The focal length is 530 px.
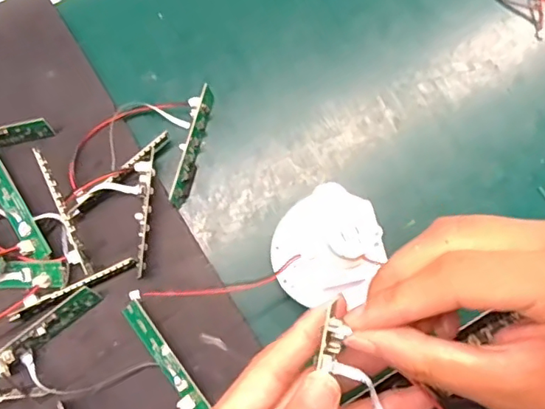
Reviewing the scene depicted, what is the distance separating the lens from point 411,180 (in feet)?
1.21

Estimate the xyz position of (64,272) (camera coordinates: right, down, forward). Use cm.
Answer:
(-13.1, 4.3, 33.1)

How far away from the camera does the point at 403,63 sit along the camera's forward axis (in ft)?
1.27

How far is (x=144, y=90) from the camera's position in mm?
373

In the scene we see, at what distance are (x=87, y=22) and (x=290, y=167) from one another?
7.09 inches

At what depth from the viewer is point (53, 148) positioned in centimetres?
35.3

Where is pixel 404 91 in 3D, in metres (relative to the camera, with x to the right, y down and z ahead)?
(0.093, -0.080, 0.382)

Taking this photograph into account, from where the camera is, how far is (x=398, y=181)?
0.37 m

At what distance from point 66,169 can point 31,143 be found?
3.0 cm

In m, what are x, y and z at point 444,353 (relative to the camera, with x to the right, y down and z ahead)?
(0.064, 0.055, 0.201)

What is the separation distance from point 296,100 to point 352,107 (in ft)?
0.13

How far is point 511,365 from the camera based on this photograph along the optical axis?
0.635ft

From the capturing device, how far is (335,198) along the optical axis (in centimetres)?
30.2

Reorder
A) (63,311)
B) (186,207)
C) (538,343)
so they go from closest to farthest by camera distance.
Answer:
(538,343), (63,311), (186,207)

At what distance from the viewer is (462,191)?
368 millimetres

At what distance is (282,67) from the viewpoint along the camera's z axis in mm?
379

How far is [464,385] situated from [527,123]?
0.801 feet

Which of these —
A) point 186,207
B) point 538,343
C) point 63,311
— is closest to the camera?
point 538,343

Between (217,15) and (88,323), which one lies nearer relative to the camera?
(88,323)

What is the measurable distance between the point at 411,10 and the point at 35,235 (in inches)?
12.04

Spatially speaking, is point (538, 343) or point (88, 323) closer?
point (538, 343)

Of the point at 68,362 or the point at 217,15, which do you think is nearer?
the point at 68,362

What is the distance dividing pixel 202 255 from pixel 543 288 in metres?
0.22
